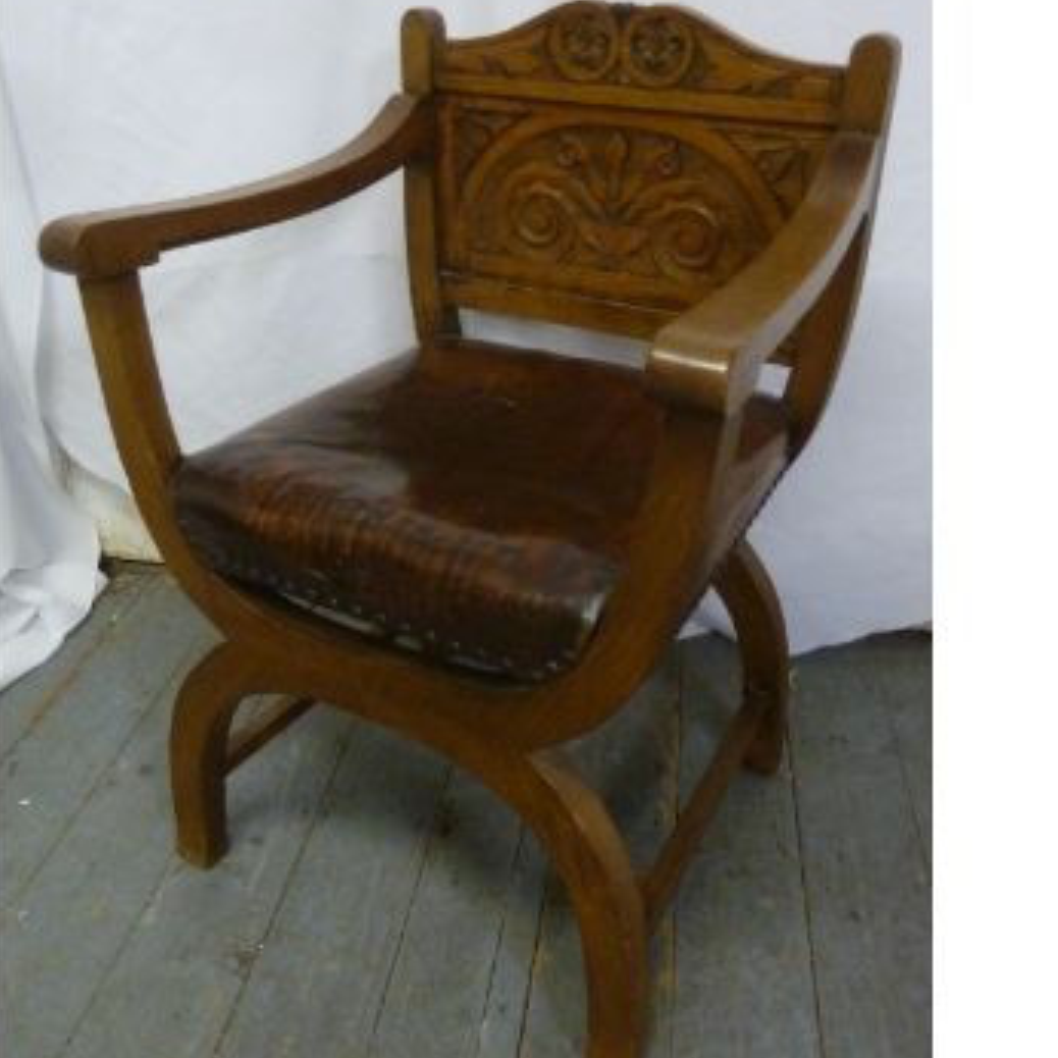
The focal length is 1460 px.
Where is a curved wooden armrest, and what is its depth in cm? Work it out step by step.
Position in the image: (240, 203)
Edges: (47, 264), (429, 133)
Span in pixels = √((429 − 47)² + (264 − 133)²) = 404 px
Real span ≈ 37.1 cm
Depth = focal length × real span / span in pixels = 1460 × 37.1 / 404 = 134.1 cm
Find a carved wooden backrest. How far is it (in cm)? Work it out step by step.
Position in the image: (610, 160)
Edges: (411, 194), (836, 123)
Span in pixels = √((836 − 411)² + (194 − 123)²) = 431 px
Real span ≈ 43.4 cm
Depth = focal length × real span / span in pixels = 1460 × 43.4 / 431 = 147.0 cm
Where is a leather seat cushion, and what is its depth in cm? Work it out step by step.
Position in the image: (447, 503)
Edges: (178, 521), (778, 472)
Span in pixels = √((778 − 178)² + (521 − 472)²) = 602 px
Real span ≈ 53.1 cm
Depth = focal length × real span / span in pixels = 1460 × 53.1 / 602 = 128.8 cm
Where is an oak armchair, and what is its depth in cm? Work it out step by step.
Position in the image: (518, 454)
Edges: (215, 857), (692, 13)
Span in pixels = √((692 − 215)² + (857 − 13)²) = 969 px
Real span ≈ 89.6 cm
Depth = focal length × real span / span in pixels = 1460 × 89.6 / 969 = 135.0 cm
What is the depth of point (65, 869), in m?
1.626
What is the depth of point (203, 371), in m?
1.921
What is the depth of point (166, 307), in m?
1.886
